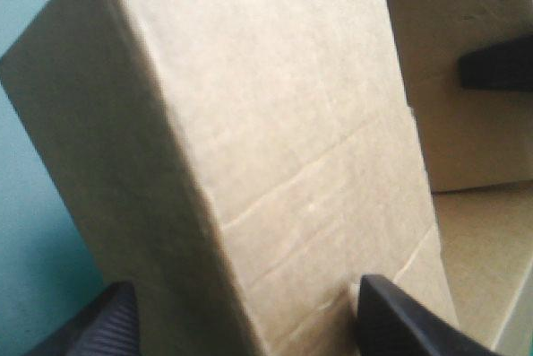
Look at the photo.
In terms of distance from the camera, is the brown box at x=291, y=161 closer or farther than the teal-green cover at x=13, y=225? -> closer
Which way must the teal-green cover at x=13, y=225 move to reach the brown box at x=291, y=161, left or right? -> right
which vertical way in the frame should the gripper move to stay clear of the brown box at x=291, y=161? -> down
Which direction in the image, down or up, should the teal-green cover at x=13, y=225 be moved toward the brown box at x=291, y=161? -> up
